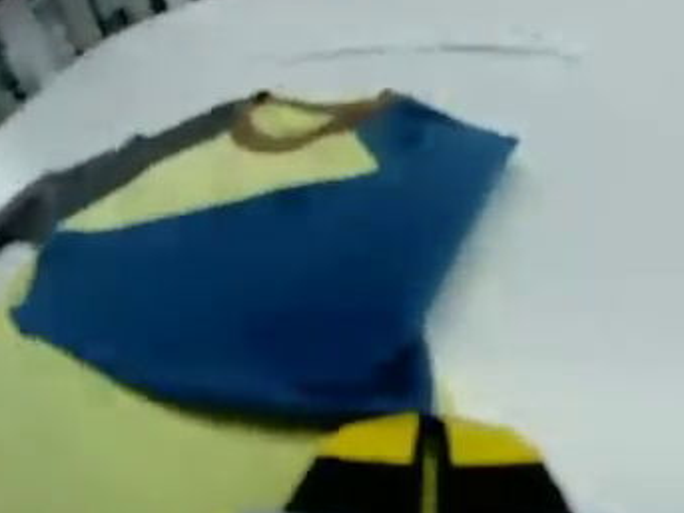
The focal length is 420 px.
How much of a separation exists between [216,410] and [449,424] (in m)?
0.094

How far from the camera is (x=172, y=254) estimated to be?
0.223m

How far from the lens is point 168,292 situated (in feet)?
0.662

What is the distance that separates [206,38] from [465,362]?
2.285ft

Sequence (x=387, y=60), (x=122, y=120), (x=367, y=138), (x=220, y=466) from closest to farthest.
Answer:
1. (x=220, y=466)
2. (x=367, y=138)
3. (x=387, y=60)
4. (x=122, y=120)

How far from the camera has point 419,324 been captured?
139 mm

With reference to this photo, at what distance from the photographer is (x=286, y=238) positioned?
19.5 cm

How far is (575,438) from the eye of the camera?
0.108 meters

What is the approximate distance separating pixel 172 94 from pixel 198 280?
13.78 inches

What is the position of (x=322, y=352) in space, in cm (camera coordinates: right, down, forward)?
(-0.7, 3.3, 14.2)

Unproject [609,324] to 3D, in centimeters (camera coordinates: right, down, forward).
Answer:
(9.5, 2.7, 12.7)

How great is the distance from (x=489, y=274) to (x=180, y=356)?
0.437 ft

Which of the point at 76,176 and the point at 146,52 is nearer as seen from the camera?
the point at 76,176

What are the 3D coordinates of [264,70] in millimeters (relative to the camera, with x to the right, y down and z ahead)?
(-87, -188, 398)

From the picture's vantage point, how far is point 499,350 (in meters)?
0.137

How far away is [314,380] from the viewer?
0.137 meters

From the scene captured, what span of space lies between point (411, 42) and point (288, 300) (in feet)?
0.942

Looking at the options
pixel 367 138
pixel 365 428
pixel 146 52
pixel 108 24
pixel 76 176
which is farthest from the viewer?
pixel 108 24

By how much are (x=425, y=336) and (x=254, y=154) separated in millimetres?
180

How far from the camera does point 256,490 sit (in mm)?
130

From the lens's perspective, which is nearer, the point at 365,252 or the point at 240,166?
the point at 365,252

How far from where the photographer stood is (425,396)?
120mm

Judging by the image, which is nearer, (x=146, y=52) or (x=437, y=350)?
(x=437, y=350)
